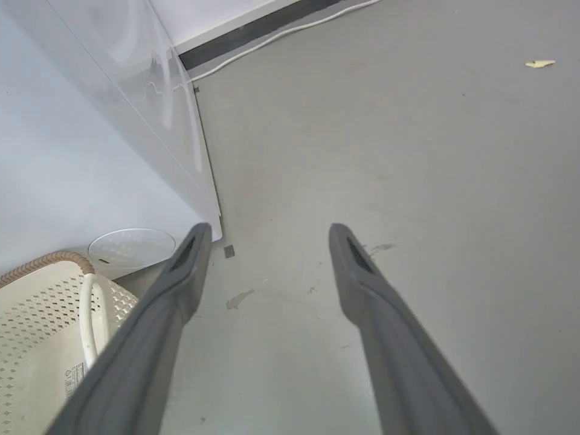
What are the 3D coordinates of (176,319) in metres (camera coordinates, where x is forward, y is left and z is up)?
(0.072, 0.029, -0.026)

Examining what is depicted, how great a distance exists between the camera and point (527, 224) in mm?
411

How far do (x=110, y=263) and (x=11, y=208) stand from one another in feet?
0.508

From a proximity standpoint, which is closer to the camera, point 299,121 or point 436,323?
point 436,323

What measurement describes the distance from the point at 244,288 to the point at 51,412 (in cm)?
33.5

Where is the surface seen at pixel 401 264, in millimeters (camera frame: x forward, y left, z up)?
(418, -149, -64)

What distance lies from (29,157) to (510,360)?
52.8 cm

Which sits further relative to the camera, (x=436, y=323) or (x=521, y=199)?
(x=521, y=199)

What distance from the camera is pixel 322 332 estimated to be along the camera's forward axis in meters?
0.394

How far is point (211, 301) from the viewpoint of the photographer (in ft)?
1.433

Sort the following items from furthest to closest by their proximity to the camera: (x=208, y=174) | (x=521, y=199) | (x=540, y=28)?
(x=540, y=28) → (x=208, y=174) → (x=521, y=199)

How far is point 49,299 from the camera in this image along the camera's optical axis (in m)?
0.388

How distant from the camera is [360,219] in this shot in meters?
0.459

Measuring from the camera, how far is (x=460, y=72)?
1.803 ft

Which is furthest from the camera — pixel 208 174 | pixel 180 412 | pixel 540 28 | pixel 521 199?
pixel 540 28

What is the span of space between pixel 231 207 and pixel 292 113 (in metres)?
0.227

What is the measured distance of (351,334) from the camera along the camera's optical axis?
1.273ft

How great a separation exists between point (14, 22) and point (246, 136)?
1.433 ft

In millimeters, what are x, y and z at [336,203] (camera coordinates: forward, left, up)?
(479, -71, 22)

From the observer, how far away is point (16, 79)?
181 mm

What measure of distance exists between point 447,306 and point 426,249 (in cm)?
7.8

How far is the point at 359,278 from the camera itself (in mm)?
88
